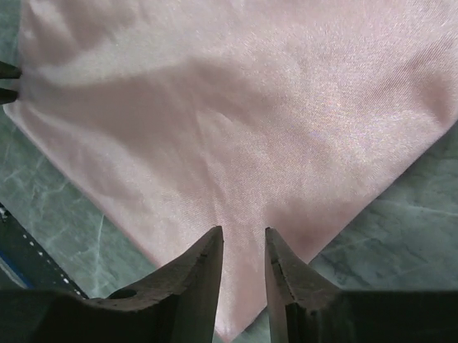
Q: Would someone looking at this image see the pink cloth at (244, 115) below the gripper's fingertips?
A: No.
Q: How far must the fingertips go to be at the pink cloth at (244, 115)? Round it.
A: The gap from the gripper tips to the pink cloth at (244, 115) is around 0.06 m.
